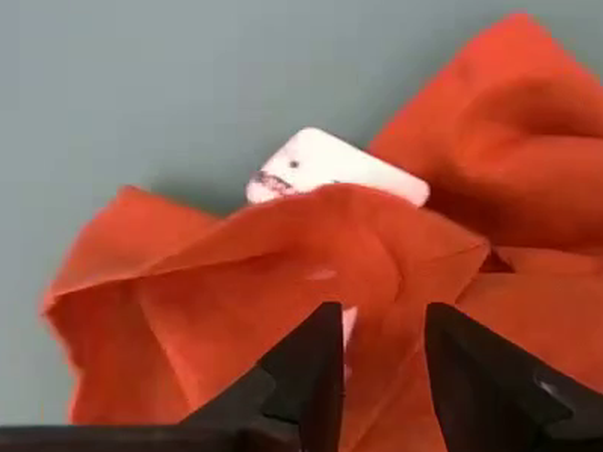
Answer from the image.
Input: Which side of the image centre is crowded by the crumpled towel @ (561, 253), left or right?
Output: right
Input: Should a centred tool travel towards or away from the right side of the frame to grab the crumpled towel @ (561, 253)?
Output: towards
